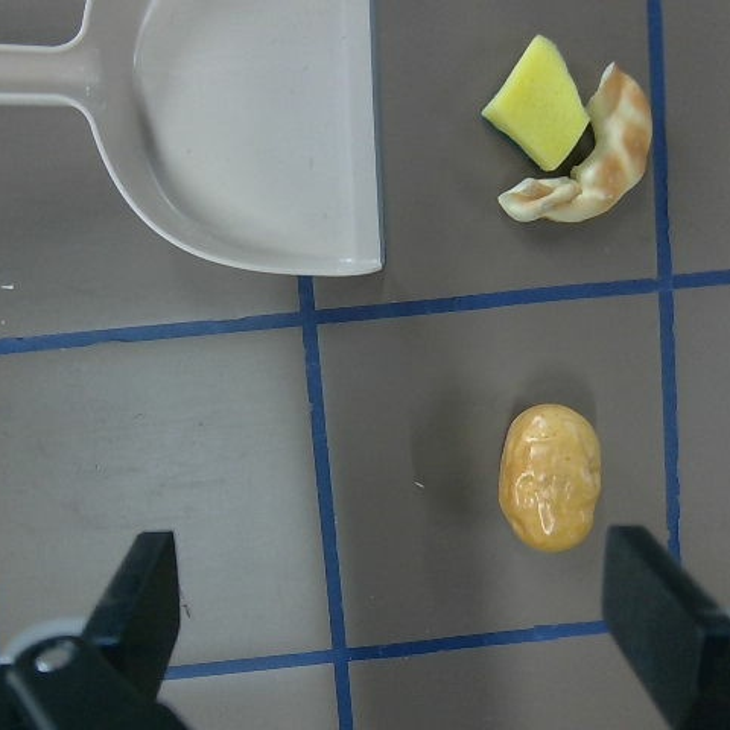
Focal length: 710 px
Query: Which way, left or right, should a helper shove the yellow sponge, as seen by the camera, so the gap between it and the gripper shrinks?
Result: left
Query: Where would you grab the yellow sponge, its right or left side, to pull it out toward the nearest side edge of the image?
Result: right
